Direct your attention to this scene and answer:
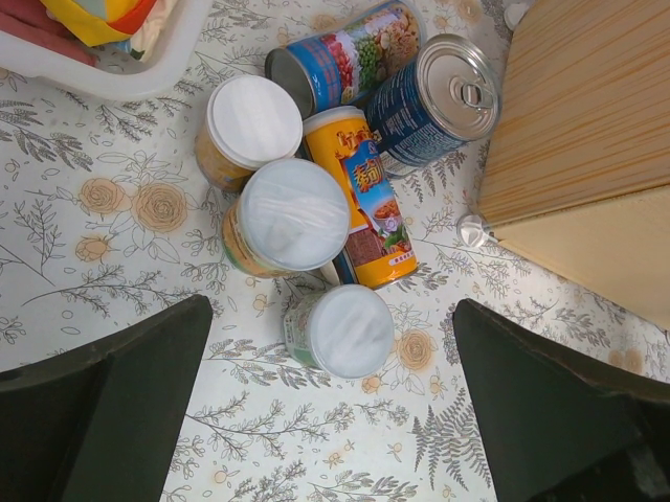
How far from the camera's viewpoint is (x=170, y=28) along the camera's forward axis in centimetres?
24.4

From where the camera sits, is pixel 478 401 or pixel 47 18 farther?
pixel 47 18

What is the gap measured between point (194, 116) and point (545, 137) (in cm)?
32.2

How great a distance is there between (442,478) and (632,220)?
0.285m

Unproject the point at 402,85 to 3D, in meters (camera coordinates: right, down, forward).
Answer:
(0.049, -0.130, 0.307)

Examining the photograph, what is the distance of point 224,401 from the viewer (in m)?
0.312

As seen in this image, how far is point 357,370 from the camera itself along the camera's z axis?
0.288 meters

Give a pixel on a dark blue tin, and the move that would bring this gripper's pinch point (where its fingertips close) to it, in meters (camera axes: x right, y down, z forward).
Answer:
(440,99), offset (0.081, -0.136, 0.155)

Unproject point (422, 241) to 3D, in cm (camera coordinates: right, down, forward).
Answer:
(8.6, -1.6, 41.3)

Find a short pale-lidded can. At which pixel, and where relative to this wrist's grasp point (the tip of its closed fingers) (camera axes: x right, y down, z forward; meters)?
(351, 329), offset (0.014, 0.034, 0.140)

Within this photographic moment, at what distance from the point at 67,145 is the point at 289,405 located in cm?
25.7

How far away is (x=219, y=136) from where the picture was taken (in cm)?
26.2

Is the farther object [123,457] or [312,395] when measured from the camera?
[312,395]

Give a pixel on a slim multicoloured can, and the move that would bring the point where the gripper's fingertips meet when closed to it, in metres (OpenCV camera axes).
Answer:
(372, 209), offset (0.031, -0.055, 0.168)

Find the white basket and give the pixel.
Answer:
(158, 63)

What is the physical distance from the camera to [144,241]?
302 mm

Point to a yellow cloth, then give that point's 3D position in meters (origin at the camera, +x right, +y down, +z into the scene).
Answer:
[99,16], at (-0.139, -0.141, 0.235)

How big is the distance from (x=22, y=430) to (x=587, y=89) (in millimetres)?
446

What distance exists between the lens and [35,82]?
0.283 meters

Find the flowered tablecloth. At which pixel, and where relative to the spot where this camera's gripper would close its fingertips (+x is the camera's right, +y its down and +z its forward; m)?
(106, 231), offset (-0.163, -0.036, 0.142)

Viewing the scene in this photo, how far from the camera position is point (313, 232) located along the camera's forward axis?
10.54 inches

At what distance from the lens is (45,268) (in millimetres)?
272
